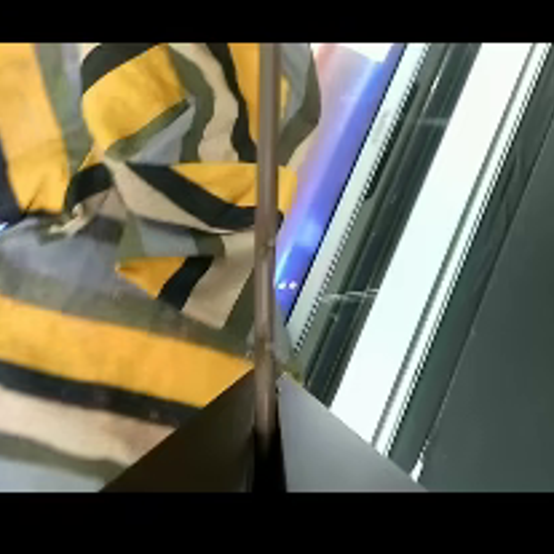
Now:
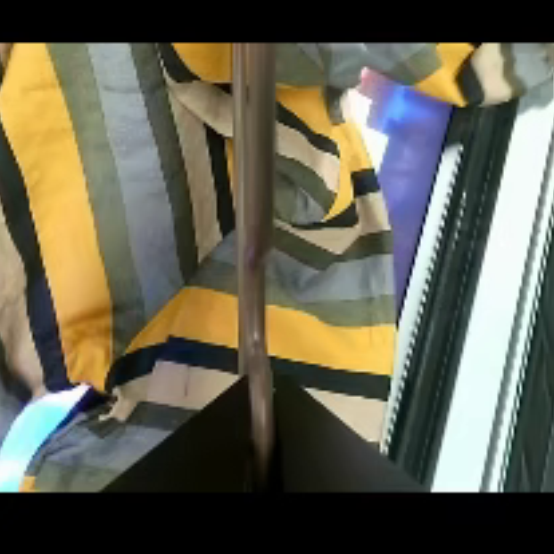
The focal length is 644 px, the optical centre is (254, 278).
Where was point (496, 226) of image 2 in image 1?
out of view
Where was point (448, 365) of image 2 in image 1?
[458, 68]
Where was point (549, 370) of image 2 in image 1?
out of view
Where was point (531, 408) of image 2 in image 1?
[534, 113]
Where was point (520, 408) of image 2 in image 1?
[523, 113]
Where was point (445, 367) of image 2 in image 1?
[455, 70]
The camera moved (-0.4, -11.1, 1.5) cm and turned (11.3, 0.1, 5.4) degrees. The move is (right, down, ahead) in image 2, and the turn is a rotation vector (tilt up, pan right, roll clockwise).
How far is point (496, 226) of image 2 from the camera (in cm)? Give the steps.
In image 1: out of view, so can't triangulate
Estimated depth ≈ 41.3 cm
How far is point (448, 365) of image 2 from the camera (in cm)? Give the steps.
In image 1: (458, 68)
Lens distortion: small
With the camera's turn undone = (458, 68) rotated by (-11.3, -0.1, -5.4) degrees = (434, 184)
Disparity in y = 184 - 365 = -181 px
Pixels from centre = 184 - 278 = -94 px
Depth = (focal length × move down - pixels from centre × move ahead) / disparity = (644 × (-11.1) - (-94) × 1.5) / (-181) = (-7148.4 - (-141)) / (-181) = -7007.4 / (-181) = 38.7 cm
